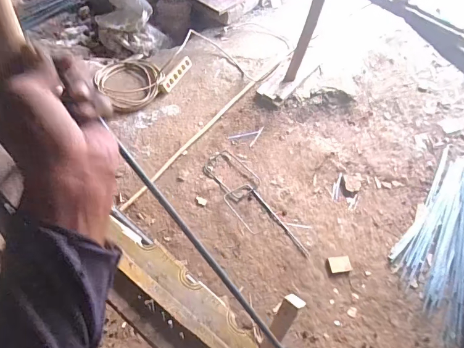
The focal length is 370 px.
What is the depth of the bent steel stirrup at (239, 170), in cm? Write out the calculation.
Opposite edges: (210, 156), (250, 196)
True size ≈ 28.4 cm
Size in the image = √((250 − 210)² + (196 − 156)²) = 57 px
Distance = focal length × true size / size in the image = 370 × 28.4 / 57 = 184.4 cm
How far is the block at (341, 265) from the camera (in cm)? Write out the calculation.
Opposite edges: (328, 265), (350, 263)
True size ≈ 9.7 cm
Size in the image = √((350 − 328)² + (265 − 263)²) = 22 px
Distance = focal length × true size / size in the image = 370 × 9.7 / 22 = 163.1 cm
